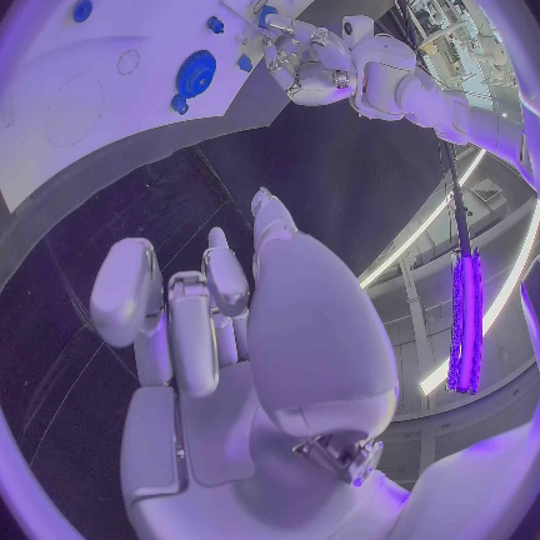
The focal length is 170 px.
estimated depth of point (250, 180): 87.3 centimeters
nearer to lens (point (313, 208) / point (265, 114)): point (265, 114)
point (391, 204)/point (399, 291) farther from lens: point (399, 291)
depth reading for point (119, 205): 51.5 centimeters
